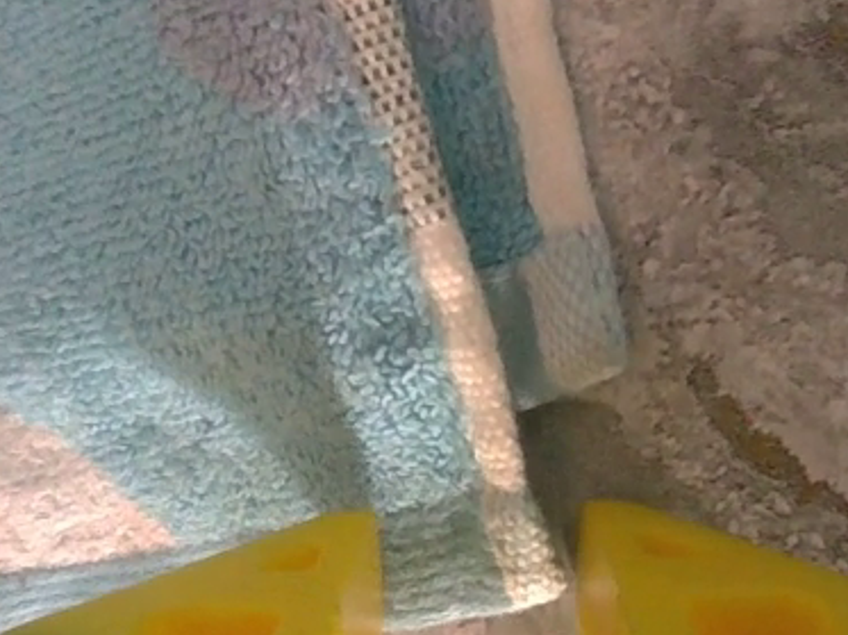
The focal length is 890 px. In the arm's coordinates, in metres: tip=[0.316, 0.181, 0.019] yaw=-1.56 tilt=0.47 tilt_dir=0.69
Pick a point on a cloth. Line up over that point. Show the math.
Cloth: pixel (12, 121)
Going straight down, the gripper lands at: (479, 549)
Error right in the picture ~ -0.055 m
Error up in the picture ~ 0.047 m
Picture right, in the arm's axes = (cos(yaw), sin(yaw)) = (cos(-1.56), sin(-1.56)) = (0.011, -1.000)
Picture up, in the arm's axes = (-sin(yaw), cos(yaw)) = (1.000, 0.011)
Move = error right * picture right + error up * picture up = -0.055 * (0.011, -1.000) + 0.047 * (1.000, 0.011) = (0.046, 0.056) m
New position = tip + move = (0.316, 0.181) + (0.046, 0.056) = (0.362, 0.237) m
Length of the move = sqrt(0.046**2 + 0.056**2) = 0.072 m
Already lined up (within 0.02 m)? 0.072 >= 0.02, so no
